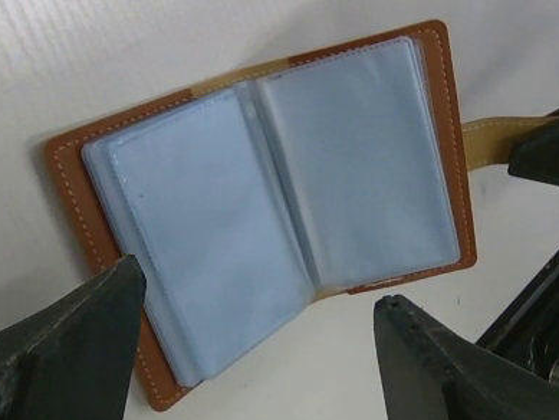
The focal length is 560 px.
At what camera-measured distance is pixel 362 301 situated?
27.1cm

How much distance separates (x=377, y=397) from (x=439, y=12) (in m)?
0.20

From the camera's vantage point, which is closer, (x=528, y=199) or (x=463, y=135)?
(x=463, y=135)

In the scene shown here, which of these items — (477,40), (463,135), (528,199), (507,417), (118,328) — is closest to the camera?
(507,417)

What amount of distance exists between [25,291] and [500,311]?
11.37 inches

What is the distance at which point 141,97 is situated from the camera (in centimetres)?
19.2

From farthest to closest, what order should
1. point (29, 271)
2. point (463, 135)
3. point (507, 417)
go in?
point (463, 135) → point (29, 271) → point (507, 417)

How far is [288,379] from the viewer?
246 mm

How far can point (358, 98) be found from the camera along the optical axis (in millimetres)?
205

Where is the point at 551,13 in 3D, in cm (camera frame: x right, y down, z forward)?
(16.9, -12.2, 35.3)

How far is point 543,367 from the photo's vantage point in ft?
1.28

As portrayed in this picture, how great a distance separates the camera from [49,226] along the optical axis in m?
0.18

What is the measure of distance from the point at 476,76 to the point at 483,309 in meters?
0.14

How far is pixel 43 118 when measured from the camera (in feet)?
0.57

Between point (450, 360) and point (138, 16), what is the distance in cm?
15.1

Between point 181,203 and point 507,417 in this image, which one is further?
point 181,203

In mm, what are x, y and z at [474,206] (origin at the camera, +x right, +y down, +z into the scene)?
(113, -2, 324)

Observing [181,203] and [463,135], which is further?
[463,135]

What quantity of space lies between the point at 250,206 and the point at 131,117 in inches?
2.16

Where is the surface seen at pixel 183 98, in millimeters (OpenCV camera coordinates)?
(-34, -39, 201)

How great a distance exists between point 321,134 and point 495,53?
16.3cm

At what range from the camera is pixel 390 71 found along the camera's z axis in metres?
0.20

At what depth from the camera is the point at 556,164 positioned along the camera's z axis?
0.22 m
